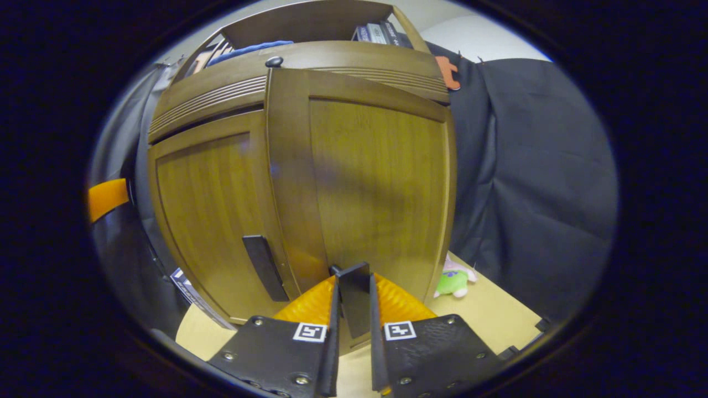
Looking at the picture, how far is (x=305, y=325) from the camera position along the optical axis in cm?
6.5

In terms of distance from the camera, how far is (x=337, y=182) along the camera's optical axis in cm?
15.1

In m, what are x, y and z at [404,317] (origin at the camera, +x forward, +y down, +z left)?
(0.078, 0.072, -0.028)

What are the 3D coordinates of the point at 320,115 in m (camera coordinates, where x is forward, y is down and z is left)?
(0.127, -0.081, 0.028)

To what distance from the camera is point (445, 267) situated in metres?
0.466

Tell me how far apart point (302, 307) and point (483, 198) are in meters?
0.983

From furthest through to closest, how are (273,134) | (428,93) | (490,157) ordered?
(490,157) → (428,93) → (273,134)

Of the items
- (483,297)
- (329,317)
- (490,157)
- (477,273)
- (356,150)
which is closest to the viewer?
(329,317)

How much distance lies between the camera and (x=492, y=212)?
76.6 centimetres

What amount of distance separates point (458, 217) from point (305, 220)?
2.692ft

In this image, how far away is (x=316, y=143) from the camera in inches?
5.23

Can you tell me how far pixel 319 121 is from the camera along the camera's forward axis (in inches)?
5.06

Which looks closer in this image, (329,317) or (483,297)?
(329,317)

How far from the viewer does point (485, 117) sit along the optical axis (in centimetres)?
64.0

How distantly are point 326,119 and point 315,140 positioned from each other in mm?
22

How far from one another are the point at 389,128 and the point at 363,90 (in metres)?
0.052

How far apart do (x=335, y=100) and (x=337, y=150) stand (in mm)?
51

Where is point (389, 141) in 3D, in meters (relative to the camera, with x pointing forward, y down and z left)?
(0.167, -0.071, -0.035)

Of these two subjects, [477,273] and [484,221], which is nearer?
[477,273]

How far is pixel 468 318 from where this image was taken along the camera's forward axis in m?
0.314

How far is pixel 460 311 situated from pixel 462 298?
0.063 m

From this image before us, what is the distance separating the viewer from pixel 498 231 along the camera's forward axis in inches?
28.77
